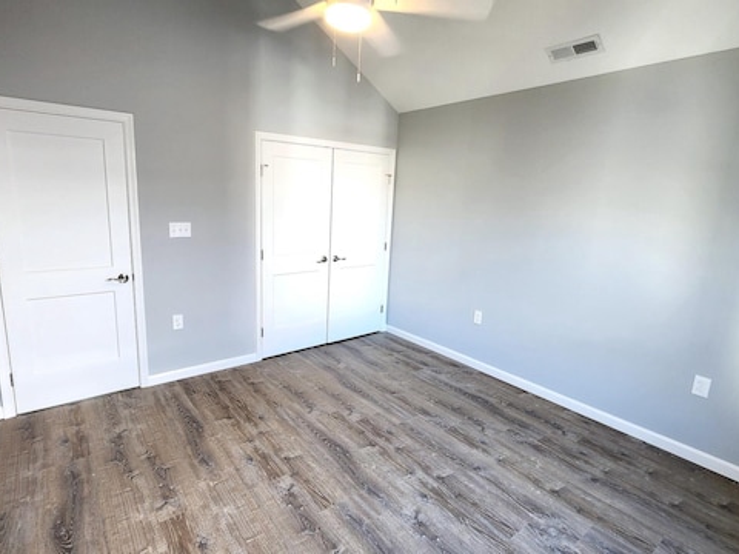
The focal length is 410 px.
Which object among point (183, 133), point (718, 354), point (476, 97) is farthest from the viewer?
point (476, 97)

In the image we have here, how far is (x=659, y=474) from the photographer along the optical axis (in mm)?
2481

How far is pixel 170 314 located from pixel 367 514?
2126 mm

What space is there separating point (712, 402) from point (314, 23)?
159 inches

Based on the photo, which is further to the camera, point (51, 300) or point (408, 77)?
point (408, 77)

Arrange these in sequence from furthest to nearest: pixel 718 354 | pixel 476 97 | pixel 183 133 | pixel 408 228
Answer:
1. pixel 408 228
2. pixel 476 97
3. pixel 183 133
4. pixel 718 354

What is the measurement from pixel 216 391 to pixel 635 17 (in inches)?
145

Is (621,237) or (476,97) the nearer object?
(621,237)

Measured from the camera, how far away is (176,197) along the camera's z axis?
302 centimetres

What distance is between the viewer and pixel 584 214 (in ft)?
9.84

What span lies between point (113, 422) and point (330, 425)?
1.44 meters

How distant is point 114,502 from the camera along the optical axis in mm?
1947

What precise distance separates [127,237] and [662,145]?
142 inches

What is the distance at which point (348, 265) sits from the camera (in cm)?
424

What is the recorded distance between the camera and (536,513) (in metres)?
2.10

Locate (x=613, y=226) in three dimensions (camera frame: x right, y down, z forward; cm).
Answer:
(166, -34, 286)

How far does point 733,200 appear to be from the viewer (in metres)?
2.38

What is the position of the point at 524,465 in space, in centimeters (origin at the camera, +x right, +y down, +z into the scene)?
(92, 113, 247)

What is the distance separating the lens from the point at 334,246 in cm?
407

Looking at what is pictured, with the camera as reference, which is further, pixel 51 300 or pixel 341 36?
pixel 341 36

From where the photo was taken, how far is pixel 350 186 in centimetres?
406

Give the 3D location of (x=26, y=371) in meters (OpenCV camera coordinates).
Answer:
(-2.30, 0.64, 2.62)

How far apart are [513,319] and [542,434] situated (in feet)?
3.22
